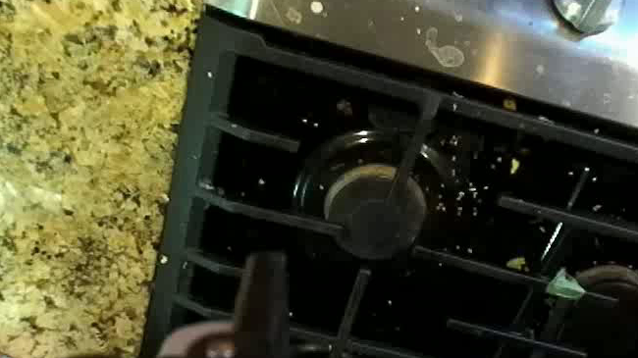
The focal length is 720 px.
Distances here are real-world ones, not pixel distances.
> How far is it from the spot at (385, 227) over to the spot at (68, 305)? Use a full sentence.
The spot at (68, 305) lies at a distance from the spot at (385, 227) of about 288 mm.
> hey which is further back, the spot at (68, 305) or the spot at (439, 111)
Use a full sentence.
Checking the spot at (68, 305) against the spot at (439, 111), the farther from the camera turns out to be the spot at (68, 305).
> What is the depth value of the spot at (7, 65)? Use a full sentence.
Along the camera's viewing axis, the spot at (7, 65) is 544 mm out.
